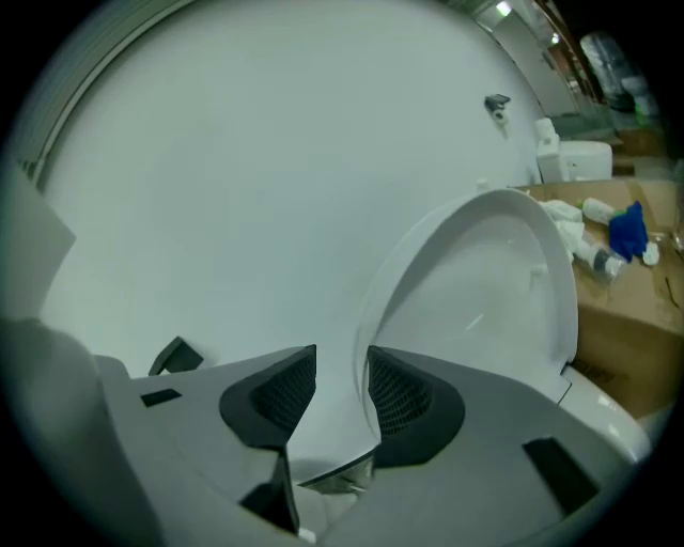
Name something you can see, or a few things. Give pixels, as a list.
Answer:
- white oval plastic toilet lid (482, 288)

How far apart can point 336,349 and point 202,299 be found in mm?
356

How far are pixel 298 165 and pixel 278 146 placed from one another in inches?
2.69

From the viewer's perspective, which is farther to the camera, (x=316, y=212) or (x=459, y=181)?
(x=459, y=181)

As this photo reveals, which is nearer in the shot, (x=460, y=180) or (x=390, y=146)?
(x=390, y=146)

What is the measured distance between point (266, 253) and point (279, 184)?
0.159m

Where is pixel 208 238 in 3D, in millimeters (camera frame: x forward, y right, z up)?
(302, -299, 72)

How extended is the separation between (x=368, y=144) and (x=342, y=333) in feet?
1.618

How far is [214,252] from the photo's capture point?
1.015 ft

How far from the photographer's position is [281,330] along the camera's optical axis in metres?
0.369

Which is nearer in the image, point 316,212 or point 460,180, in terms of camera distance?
point 316,212

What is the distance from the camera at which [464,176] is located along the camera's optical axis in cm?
42.0

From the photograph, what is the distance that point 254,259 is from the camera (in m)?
0.335

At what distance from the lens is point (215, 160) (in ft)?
0.901

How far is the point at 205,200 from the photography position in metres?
0.286

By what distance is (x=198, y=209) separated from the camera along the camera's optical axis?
0.933ft

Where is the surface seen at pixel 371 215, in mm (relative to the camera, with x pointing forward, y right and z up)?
(384, 74, 137)

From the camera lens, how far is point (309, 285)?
0.374 meters
